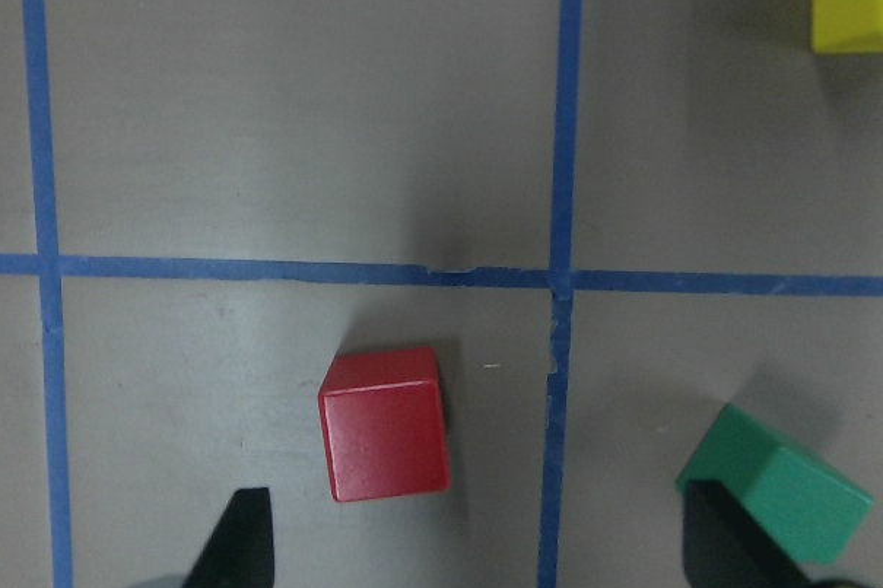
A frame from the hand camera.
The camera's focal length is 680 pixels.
What is the Euclidean distance from the gripper fingertips to the red block at x=378, y=397, in cm? Reply in plain English.
11.5 cm in a straight line.
Would you say the green block at x=806, y=504 is less than 30 cm from the gripper's fingertips? Yes or no?
Yes.
